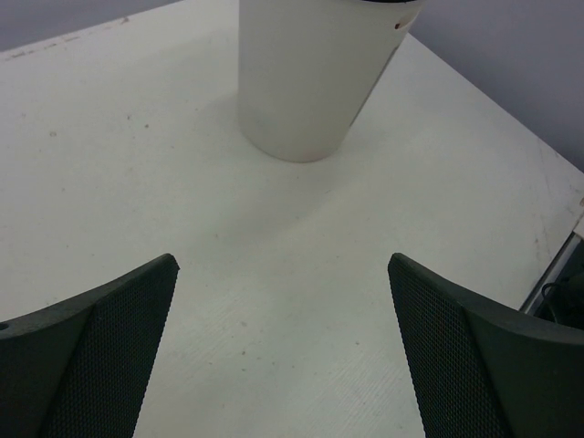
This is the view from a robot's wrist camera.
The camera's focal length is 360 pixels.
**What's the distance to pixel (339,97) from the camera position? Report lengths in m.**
0.375 m

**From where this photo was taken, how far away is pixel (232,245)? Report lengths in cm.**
40.9 cm

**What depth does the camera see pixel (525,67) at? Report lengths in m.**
0.620 m

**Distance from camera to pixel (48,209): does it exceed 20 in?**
no

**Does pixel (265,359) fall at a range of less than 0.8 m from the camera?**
yes

